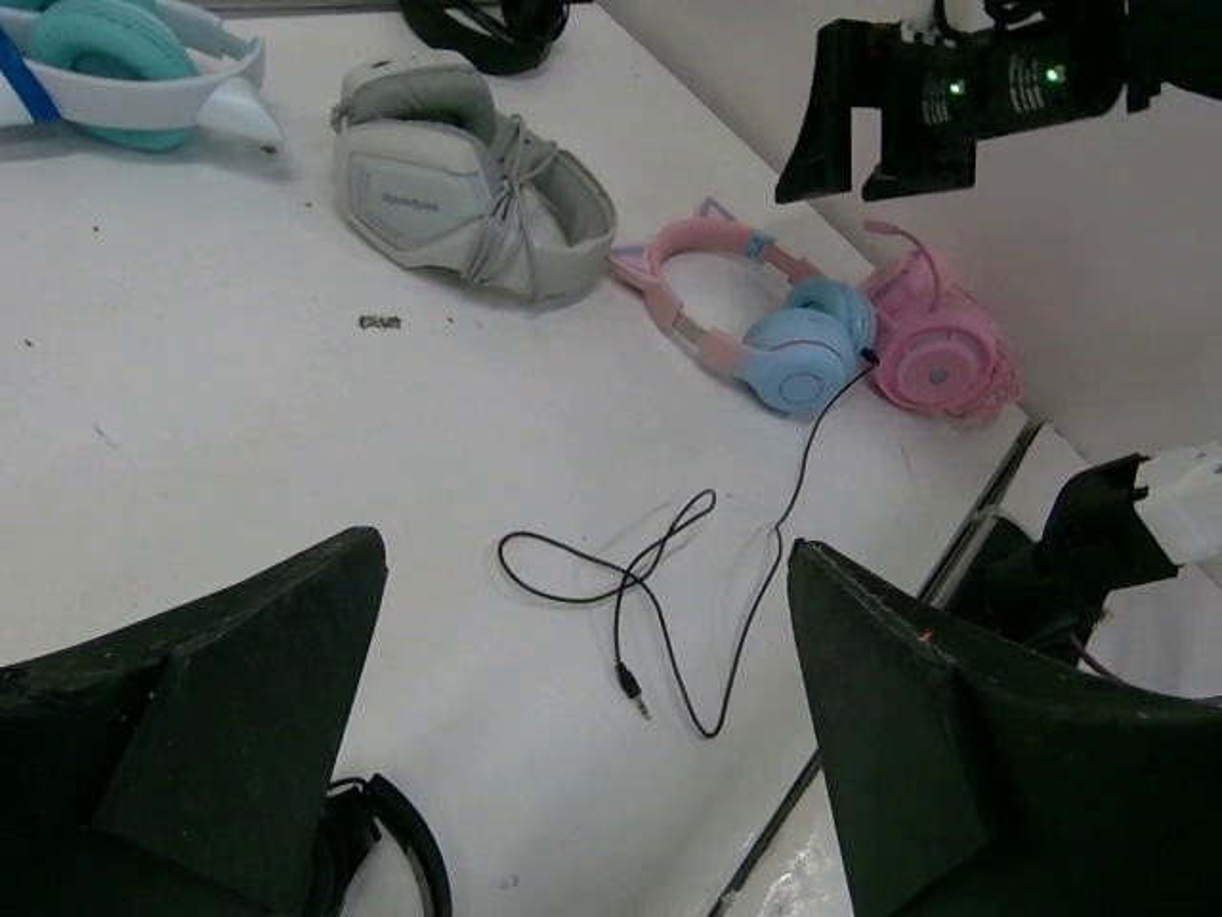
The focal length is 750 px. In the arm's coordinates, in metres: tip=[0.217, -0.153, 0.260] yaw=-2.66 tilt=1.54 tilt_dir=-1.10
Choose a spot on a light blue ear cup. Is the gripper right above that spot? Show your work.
Light blue ear cup: at (799, 362)
Where the gripper would land: (380, 796)
Error right in the image ≈ 0.242 m
Error up in the image ≈ 0.326 m
Image right, in the arm's axes = (cos(yaw), sin(yaw)) = (cos(-2.66), sin(-2.66)) = (-0.886, -0.463)
Image up, in the arm's axes = (-sin(yaw), cos(yaw)) = (0.463, -0.886)
Move = error right × image right + error up × image up = 0.242 × (-0.886, -0.463) + 0.326 × (0.463, -0.886) = (-0.063, -0.401) m
Goal = tip + move = (0.217, -0.153) + (-0.063, -0.401) = (0.154, -0.554) m
Length of the move = √((-0.063)² + (-0.401)²) = 0.406 m
Lined up (within 0.02 m)? 0.406 ≥ 0.02, so no
